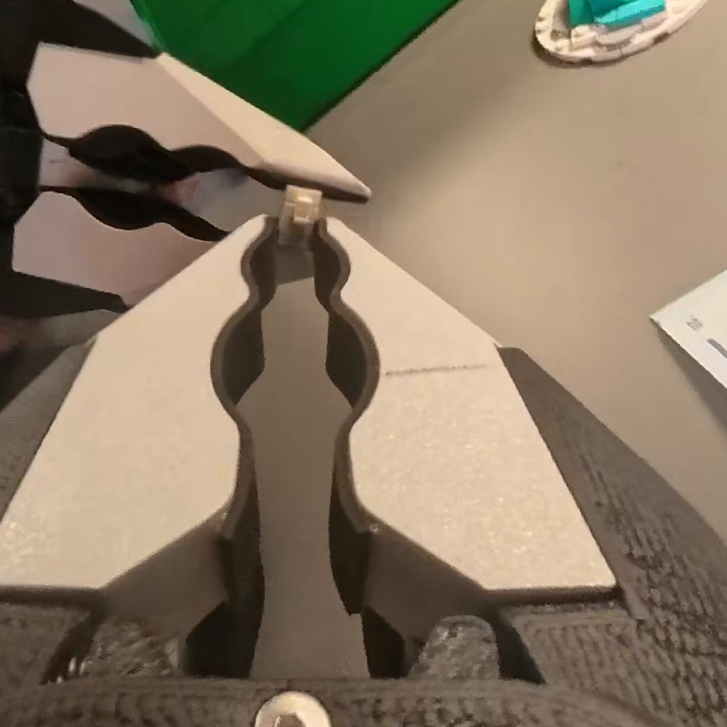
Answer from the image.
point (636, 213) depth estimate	19.9 cm
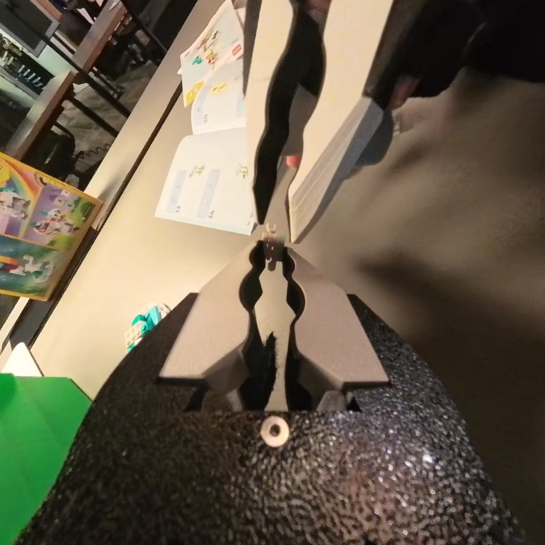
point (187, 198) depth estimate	27.4 cm
